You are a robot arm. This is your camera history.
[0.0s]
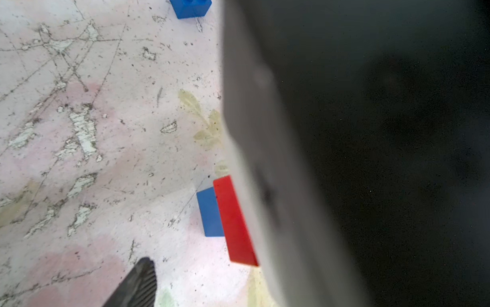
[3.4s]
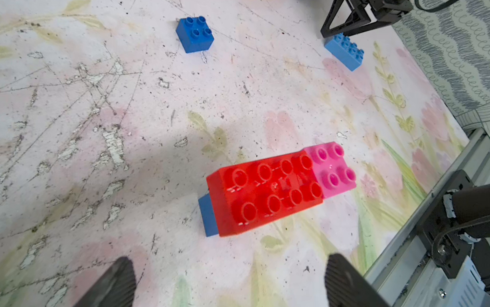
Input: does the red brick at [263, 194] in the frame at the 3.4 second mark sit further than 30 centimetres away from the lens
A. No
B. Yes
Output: A
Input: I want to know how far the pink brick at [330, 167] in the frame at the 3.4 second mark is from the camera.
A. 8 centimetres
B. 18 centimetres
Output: B
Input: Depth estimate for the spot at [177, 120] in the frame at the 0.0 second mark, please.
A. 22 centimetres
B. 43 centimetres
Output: A
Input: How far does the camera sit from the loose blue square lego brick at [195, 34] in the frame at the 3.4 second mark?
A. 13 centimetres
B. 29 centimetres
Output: B
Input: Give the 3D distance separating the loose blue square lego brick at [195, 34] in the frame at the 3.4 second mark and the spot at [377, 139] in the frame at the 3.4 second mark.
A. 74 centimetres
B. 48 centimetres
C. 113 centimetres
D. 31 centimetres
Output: D
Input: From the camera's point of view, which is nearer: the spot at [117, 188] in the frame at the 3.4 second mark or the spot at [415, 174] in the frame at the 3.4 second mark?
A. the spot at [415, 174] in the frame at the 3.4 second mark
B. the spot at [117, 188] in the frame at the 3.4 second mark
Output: B
